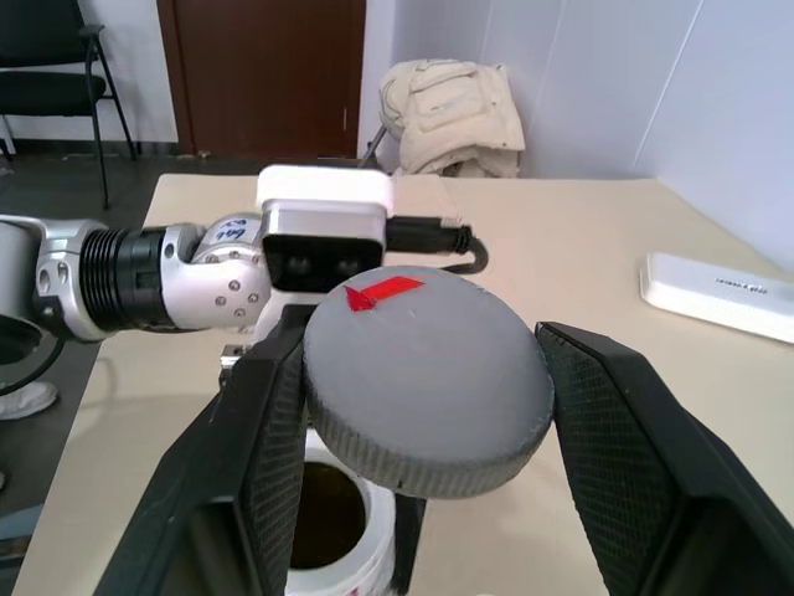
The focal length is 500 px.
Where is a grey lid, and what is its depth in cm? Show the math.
Pixel: (431, 394)
Endpoints: (308, 382), (551, 382)
Span in pixels = 551 − 308 = 243 px
Physical span ≈ 4.6 cm
Depth = focal length × physical span / span in pixels = 500 × 4.6 / 243 = 9.5 cm
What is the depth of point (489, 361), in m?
0.097
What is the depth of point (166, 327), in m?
0.267
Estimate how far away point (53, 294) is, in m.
0.252
